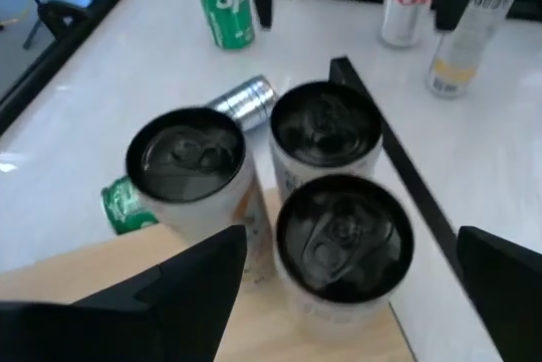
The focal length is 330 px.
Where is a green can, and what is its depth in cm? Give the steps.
Pixel: (130, 217)
Opposite edges: (110, 186), (138, 228)
Size in pixels = sqrt((138 - 110)^2 + (228 - 186)^2) = 50 px
Physical size: about 4.7 cm
Distance from the camera = focal length * physical size / size in pixels = 330 * 4.7 / 50 = 31.0 cm
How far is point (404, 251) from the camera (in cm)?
12.5
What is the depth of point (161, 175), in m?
0.14
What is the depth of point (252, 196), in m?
0.16
